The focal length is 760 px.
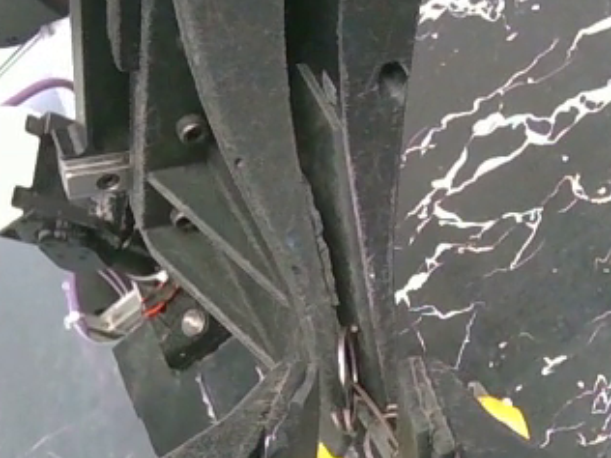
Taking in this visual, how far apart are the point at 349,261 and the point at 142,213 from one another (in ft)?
0.20

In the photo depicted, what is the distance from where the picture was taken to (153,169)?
183mm

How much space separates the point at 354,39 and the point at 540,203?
32.2 cm

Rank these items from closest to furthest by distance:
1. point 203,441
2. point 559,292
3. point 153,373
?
point 203,441 < point 559,292 < point 153,373

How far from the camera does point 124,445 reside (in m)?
0.56

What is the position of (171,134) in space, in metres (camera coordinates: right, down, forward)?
(-0.030, -0.021, 0.177)

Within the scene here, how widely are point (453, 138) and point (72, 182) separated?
0.34 meters

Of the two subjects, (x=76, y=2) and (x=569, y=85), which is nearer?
(x=76, y=2)

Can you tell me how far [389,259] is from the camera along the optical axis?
167mm

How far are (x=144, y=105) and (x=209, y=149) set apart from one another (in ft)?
0.07

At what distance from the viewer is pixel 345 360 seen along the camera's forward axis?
0.16m

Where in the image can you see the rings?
(378, 451)

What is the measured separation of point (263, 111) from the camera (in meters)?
0.15

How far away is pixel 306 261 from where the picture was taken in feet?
0.52

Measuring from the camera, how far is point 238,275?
19.4cm

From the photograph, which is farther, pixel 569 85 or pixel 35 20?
pixel 569 85

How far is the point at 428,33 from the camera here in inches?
20.96

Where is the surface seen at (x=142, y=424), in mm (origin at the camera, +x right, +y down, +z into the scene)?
(-118, 142, 558)
